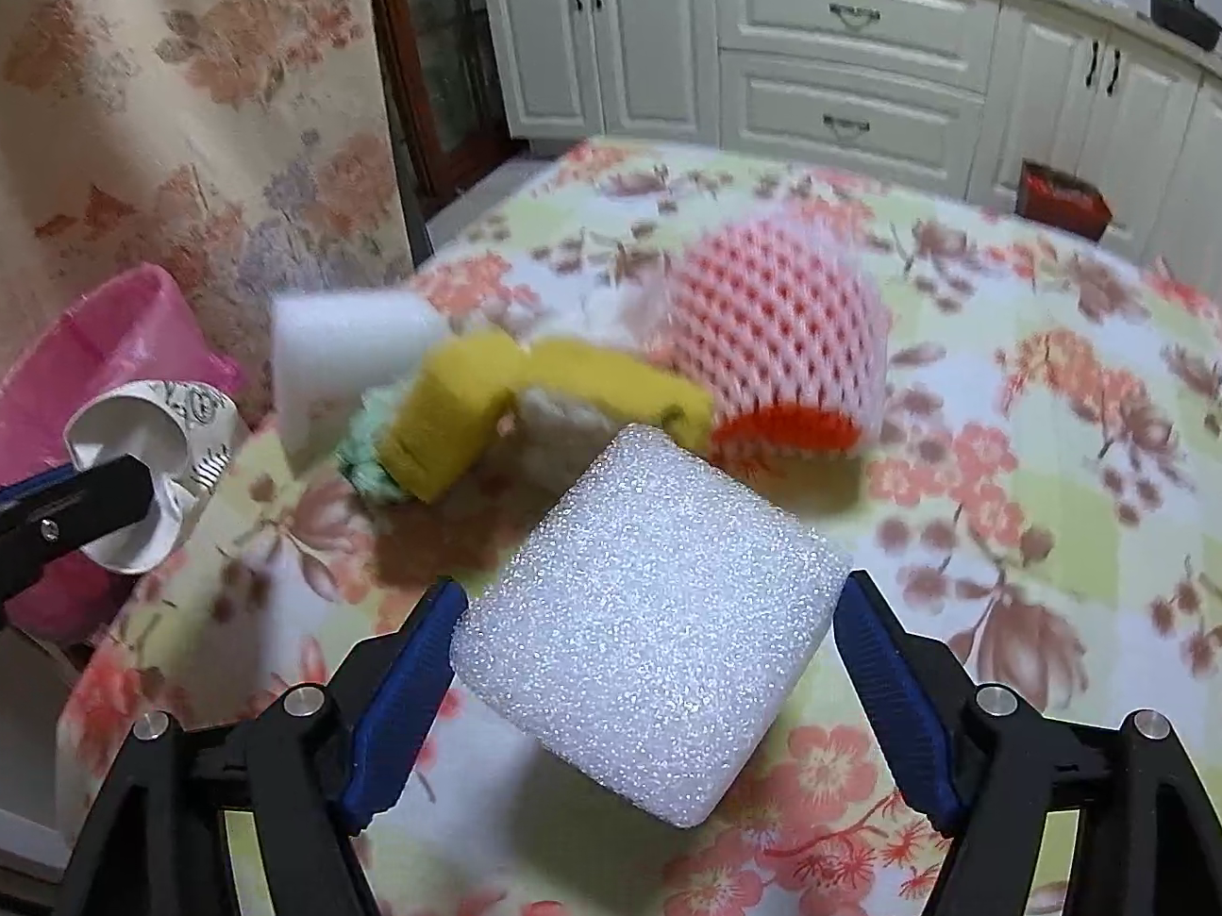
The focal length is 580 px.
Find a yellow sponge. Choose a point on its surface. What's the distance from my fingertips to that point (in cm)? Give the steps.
Where the fingertips would meet: at (656, 597), depth ~ 12.9 cm
Yellow sponge: at (457, 403), depth ~ 17.1 cm
Ahead = object depth - fingertip depth = 17.1 - 12.9 = 4.2 cm
Right of the fingertips ~ -6.1 cm
Down from the fingertips ~ -4.7 cm
Straight-line distance = sqrt(ahead**2 + right**2 + down**2) = sqrt(4.2**2 + (-6.1)**2 + (-4.7)**2) = 8.8 cm
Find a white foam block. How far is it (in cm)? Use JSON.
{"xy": [656, 620], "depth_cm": 10.9}
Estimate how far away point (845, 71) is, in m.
1.252
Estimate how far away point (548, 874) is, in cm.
13.7
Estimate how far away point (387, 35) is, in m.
1.363
